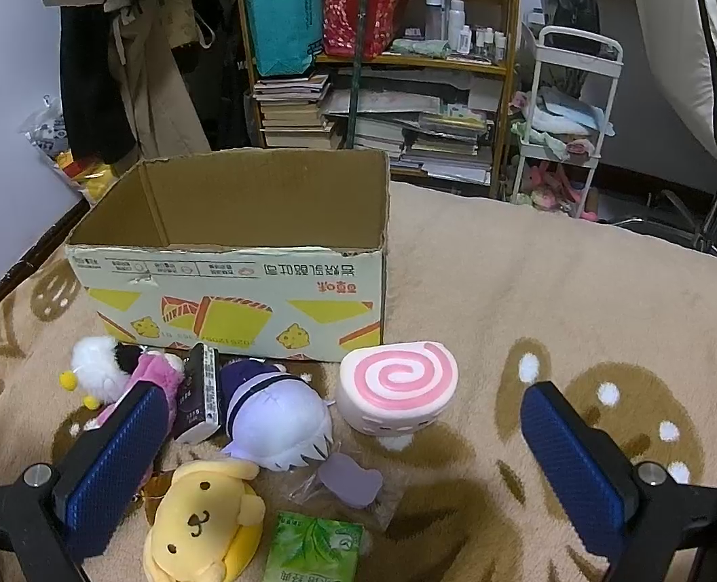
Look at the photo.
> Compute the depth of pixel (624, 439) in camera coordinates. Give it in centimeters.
Roughly 26.9 centimeters.
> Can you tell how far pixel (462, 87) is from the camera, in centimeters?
Roughly 99.1 centimeters.
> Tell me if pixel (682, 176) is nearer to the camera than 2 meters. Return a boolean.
True
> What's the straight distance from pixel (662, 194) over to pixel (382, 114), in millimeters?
Roughly 967 millimeters.
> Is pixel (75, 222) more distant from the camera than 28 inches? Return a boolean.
True
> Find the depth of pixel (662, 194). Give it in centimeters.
Roughly 110.0 centimeters.
